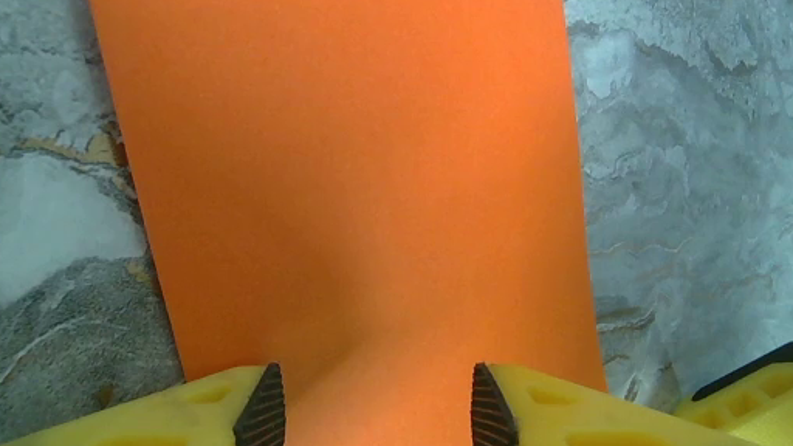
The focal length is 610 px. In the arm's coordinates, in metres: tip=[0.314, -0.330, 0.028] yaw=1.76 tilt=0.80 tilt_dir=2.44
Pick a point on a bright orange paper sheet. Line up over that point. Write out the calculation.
Bright orange paper sheet: pixel (346, 113)
Going straight down, the gripper lands at: (327, 376)
Gap right in the picture: about 0.003 m
Gap up in the picture: about 0.045 m
Picture right, in the arm's axes = (cos(yaw), sin(yaw)) = (cos(1.76), sin(1.76)) = (-0.188, 0.982)
Picture up, in the arm's axes = (-sin(yaw), cos(yaw)) = (-0.982, -0.188)
Move = gap right * picture right + gap up * picture up = 0.003 * (-0.188, 0.982) + 0.045 * (-0.982, -0.188) = (-0.045, -0.006) m
Goal = tip + move = (0.314, -0.330) + (-0.045, -0.006) = (0.269, -0.336) m
Length of the move = sqrt((-0.045)^2 + (-0.006)^2) = 0.045 m
Lined up already (within 0.02 m)? 0.045 >= 0.02, so no
